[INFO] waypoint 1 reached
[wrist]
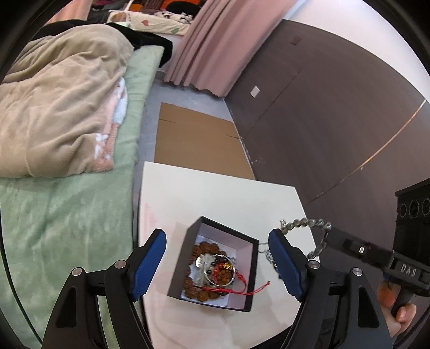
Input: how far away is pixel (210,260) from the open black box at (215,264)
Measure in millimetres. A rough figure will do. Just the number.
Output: 9
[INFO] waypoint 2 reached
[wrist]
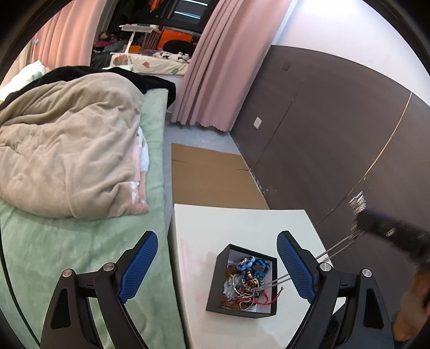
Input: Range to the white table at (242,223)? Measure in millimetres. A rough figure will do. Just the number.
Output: 394
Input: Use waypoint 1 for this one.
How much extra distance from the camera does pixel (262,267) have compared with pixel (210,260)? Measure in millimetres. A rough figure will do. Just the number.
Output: 63
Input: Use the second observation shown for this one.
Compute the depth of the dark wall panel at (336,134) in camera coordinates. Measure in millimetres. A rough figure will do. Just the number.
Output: 699
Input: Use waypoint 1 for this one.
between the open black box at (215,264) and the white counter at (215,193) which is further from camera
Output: white counter
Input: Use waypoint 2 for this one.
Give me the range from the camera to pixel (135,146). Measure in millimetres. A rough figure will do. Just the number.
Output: 419
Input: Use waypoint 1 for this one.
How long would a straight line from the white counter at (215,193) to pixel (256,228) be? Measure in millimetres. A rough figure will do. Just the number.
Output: 114
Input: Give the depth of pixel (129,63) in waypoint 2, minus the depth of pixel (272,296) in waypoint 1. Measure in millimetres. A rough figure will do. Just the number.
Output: 798
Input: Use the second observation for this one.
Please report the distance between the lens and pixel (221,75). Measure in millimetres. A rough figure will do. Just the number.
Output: 1287
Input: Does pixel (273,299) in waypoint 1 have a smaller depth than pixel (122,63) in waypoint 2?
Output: Yep
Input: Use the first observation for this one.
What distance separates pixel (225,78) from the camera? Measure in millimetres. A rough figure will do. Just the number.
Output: 1359
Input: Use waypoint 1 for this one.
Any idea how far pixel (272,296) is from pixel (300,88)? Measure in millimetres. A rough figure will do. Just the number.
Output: 1110
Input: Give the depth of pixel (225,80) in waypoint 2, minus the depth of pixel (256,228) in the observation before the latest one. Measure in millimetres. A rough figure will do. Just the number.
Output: 1011
